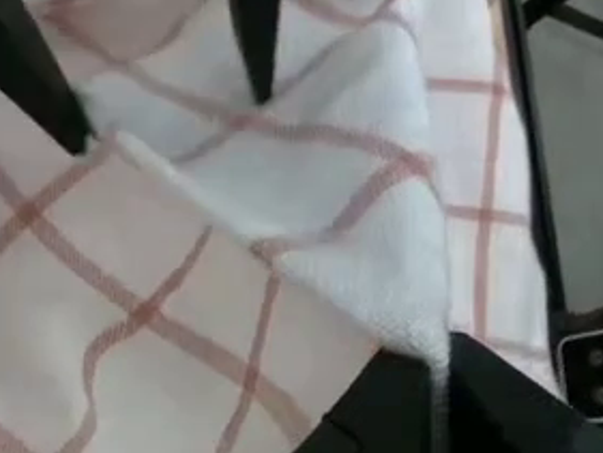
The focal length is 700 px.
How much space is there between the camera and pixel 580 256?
1.71m

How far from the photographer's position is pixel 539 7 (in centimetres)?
71.2

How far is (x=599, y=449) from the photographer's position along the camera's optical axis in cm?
6.4

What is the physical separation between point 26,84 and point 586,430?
15.4 centimetres

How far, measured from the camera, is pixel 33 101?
7.08 inches

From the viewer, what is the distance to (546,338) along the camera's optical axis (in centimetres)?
34.9

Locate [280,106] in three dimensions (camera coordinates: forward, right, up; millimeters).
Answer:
(203, -6, 34)

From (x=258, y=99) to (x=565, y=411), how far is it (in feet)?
0.47

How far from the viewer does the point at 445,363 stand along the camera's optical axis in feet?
0.30

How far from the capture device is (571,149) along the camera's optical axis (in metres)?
1.84

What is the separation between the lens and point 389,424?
72 mm

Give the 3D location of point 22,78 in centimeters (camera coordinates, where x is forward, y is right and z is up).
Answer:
(17.5, -6.6, 3.5)

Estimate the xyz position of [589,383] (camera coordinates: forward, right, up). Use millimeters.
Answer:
(322, 140, -76)

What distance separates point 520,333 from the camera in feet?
1.12
